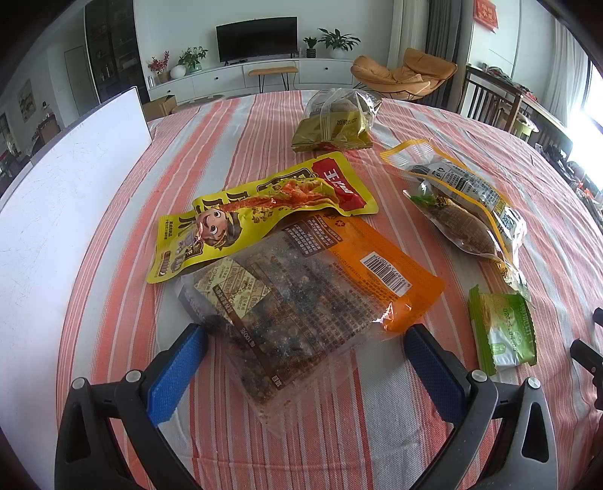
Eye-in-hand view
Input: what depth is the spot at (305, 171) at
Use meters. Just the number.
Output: 0.180
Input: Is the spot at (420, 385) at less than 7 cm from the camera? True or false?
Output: False
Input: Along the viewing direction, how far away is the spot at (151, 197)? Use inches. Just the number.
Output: 7.1
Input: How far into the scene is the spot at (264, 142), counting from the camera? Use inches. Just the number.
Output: 9.0
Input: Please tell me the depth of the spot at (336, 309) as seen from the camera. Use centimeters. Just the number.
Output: 10.9
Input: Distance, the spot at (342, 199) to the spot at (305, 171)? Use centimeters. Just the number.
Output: 4.2
